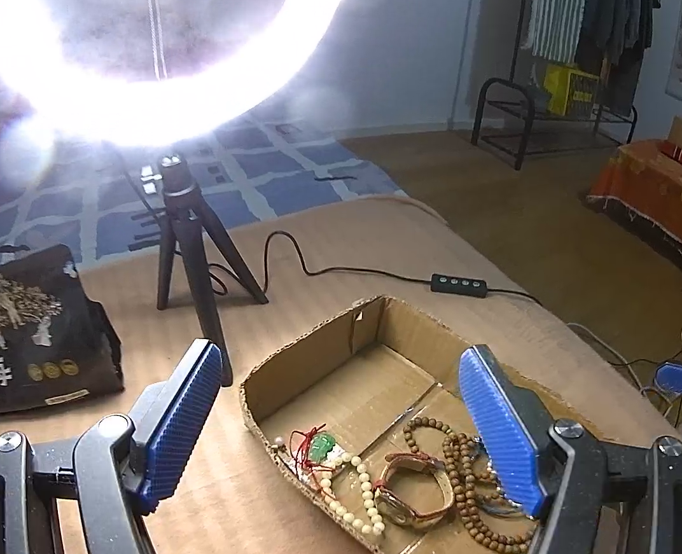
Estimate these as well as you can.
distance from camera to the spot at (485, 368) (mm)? 102 mm
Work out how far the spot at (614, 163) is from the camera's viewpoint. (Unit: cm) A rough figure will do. 125 cm
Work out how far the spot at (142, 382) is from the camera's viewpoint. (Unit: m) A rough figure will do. 0.33 m
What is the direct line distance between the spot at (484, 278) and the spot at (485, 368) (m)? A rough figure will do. 0.42 m
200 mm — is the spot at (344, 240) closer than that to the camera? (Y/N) N
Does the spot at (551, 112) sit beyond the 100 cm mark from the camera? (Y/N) Y
